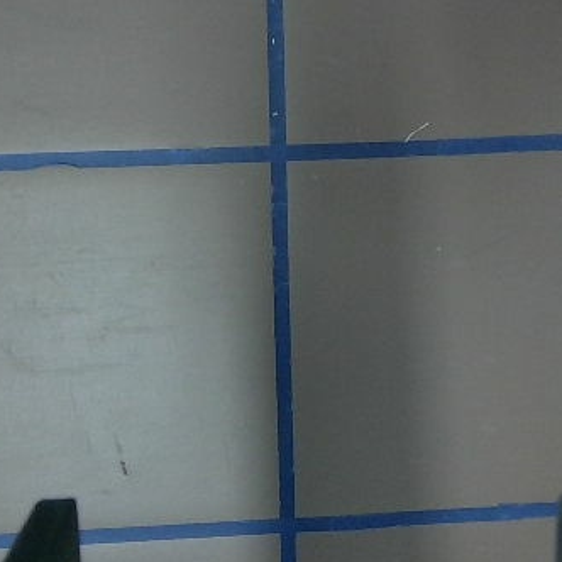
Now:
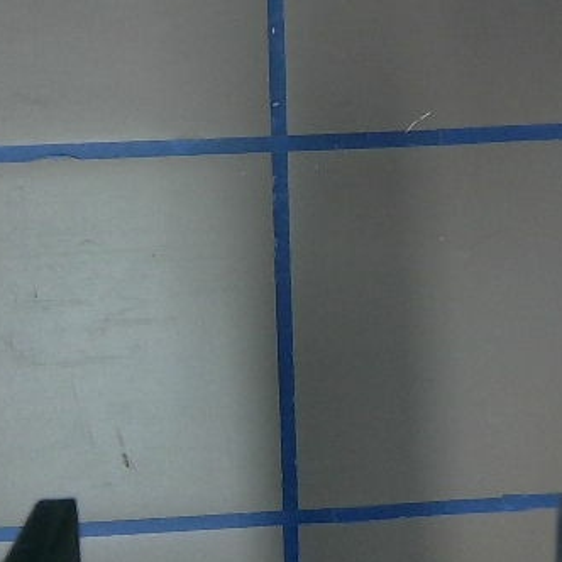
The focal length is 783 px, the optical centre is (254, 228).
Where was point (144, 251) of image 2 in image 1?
[143, 259]
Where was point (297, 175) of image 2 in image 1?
[295, 184]
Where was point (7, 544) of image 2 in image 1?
[6, 549]
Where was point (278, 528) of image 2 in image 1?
[275, 537]
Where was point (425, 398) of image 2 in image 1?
[423, 407]
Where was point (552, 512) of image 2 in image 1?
[549, 520]
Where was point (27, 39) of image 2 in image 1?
[28, 48]
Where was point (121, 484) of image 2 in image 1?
[118, 492]
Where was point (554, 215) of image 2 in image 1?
[551, 226]
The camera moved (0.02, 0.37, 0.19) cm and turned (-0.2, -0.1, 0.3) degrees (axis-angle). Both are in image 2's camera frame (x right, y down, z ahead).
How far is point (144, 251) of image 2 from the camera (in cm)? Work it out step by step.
Match in image 1: (143, 259)
Lens distortion: small
With the camera's turn undone = (143, 259) rotated by (0.2, 0.1, -0.3) degrees = (145, 257)
Shift in y = 257 − 251 = 6 px, too small to triangulate
Estimated depth ≈ 48.0 cm
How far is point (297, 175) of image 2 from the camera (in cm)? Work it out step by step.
Match in image 1: (295, 184)
Lens distortion: small
With the camera's turn undone = (295, 184) rotated by (0.2, 0.1, -0.3) degrees = (296, 181)
Shift in y = 181 − 175 = 6 px, too small to triangulate
Estimated depth ≈ 47.8 cm
